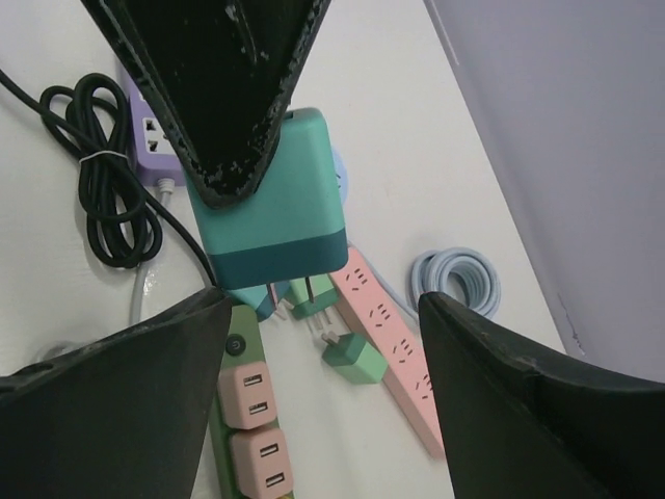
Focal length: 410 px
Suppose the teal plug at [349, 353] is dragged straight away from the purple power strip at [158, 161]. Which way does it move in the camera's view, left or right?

right

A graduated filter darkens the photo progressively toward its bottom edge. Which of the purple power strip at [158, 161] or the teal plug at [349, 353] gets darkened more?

the teal plug

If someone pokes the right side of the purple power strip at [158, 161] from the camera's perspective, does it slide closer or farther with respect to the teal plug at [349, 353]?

farther

